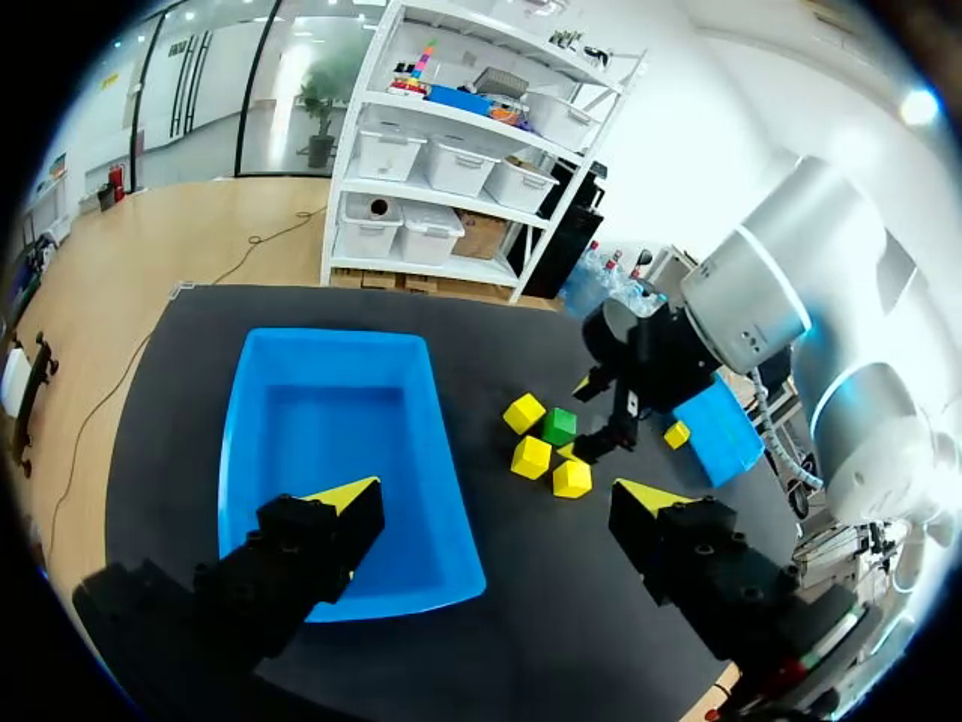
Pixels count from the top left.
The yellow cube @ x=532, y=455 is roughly 3.7 centimeters across.
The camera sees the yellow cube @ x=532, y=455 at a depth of 30.7 centimeters.
